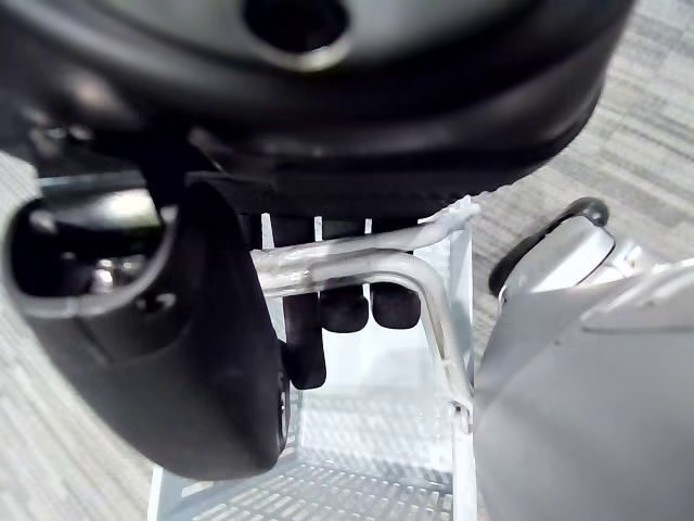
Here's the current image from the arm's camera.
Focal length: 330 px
> What distance is the spot at pixel [607, 497] from the camera at?
1: 9.1 cm
2: 6.5 cm
1: 9.1 cm
> What distance is the spot at pixel [343, 432] from the camera at?
1: 74.3 cm
2: 44.1 cm
2: 44.1 cm
> What distance is the spot at pixel [423, 429] from the camera at?
1: 41.2 cm
2: 19.4 cm
3: 28.3 cm
4: 60.0 cm
1: 41.2 cm
> What distance is the spot at pixel [516, 389] from the camera at?
1: 13.9 cm
2: 26.7 cm
3: 51.1 cm
1: 13.9 cm
> What distance is the spot at pixel [427, 122] from the camera at?
1: 21.5 cm
2: 10.3 cm
3: 45.1 cm
4: 4.9 cm
4: 4.9 cm
> What distance is the spot at pixel [585, 191] from the camera at?
1: 56.9 cm
2: 105.0 cm
1: 56.9 cm
> How far is the spot at pixel [516, 389] away from the spot at pixel [603, 36]?
1: 13.1 cm
2: 24.3 cm
1: 13.1 cm
